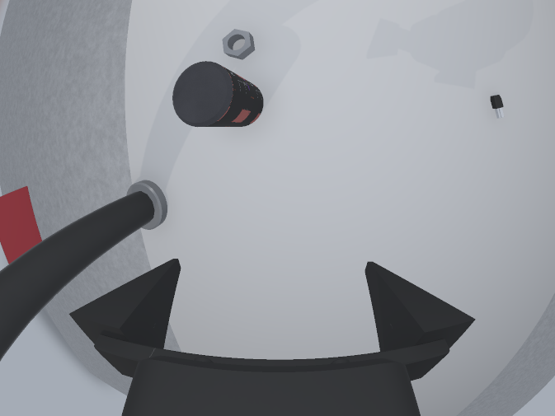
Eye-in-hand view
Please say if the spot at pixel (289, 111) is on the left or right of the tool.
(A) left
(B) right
B
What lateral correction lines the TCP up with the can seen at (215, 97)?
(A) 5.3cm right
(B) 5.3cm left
B
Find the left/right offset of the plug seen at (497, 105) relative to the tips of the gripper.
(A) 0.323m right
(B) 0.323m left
A
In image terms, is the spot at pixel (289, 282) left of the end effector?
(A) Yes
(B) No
B
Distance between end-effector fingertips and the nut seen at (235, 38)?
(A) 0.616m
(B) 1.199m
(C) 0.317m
C
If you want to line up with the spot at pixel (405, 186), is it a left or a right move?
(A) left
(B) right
B
